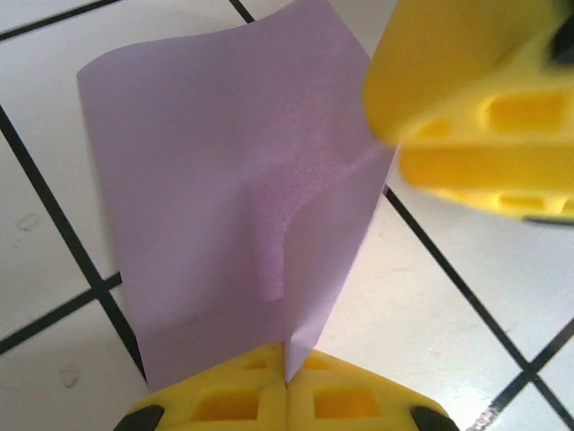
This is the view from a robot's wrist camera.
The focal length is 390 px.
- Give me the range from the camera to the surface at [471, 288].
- 139mm
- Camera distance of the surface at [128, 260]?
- 120mm
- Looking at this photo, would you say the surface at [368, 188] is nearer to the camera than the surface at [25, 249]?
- no
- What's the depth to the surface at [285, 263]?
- 129mm
